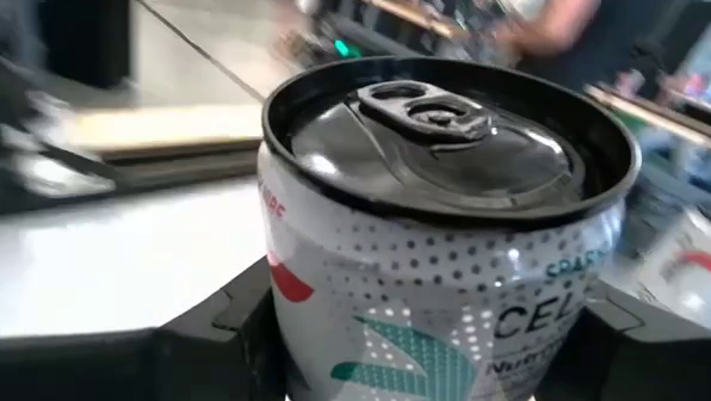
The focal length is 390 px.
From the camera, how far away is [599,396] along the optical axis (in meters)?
0.061

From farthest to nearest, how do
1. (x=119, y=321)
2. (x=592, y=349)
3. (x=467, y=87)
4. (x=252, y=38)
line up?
1. (x=252, y=38)
2. (x=119, y=321)
3. (x=467, y=87)
4. (x=592, y=349)

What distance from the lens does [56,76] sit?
220.0 centimetres

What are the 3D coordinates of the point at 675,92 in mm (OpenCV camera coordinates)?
(1716, -578, 2020)

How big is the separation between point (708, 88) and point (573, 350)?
2692 mm

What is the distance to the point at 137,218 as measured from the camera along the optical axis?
371mm

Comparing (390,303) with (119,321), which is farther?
(119,321)

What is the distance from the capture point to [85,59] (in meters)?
2.162

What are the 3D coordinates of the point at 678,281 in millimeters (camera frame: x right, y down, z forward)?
(189, 47, 222)

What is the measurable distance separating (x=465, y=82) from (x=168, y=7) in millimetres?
4647

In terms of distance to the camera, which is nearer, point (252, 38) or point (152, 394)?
point (152, 394)

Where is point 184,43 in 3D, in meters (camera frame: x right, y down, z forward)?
(-1.517, -1.391, 3.411)

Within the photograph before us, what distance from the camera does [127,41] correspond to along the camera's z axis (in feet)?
7.365

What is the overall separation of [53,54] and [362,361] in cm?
279.1

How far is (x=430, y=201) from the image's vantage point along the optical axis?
0.061m

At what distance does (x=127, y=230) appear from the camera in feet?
1.168

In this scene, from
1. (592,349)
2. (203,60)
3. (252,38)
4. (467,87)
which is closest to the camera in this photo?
(592,349)

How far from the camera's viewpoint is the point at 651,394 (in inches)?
2.01

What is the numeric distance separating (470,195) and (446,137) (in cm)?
1.3

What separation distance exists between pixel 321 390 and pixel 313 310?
0.064 feet

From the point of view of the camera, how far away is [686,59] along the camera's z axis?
1.944m

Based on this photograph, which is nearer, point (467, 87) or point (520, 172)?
point (520, 172)

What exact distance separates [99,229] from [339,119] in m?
0.353
